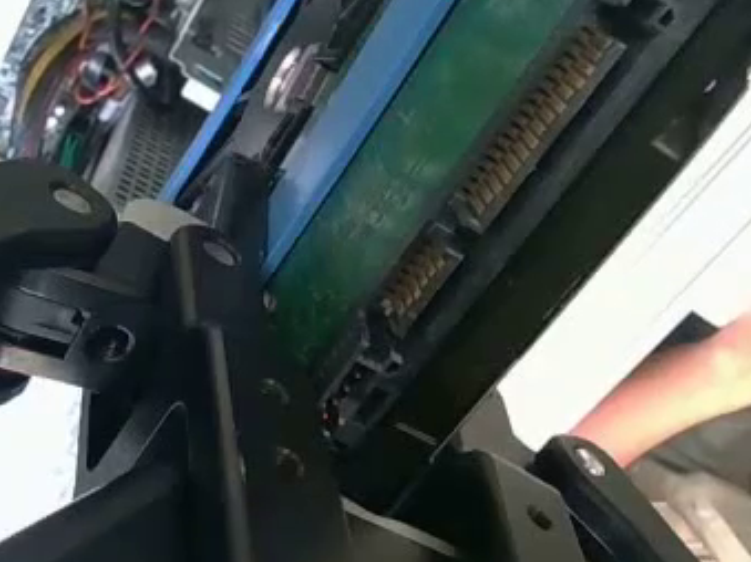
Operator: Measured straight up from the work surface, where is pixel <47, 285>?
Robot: 13.6 in
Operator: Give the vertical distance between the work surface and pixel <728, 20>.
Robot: 13.7 in
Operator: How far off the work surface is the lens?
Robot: 17.1 in
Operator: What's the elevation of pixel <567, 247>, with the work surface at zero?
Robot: 13.8 in
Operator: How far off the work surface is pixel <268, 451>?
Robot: 14.7 in
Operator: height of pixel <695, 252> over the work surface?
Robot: 0.0 in
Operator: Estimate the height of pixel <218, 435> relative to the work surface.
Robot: 14.7 in
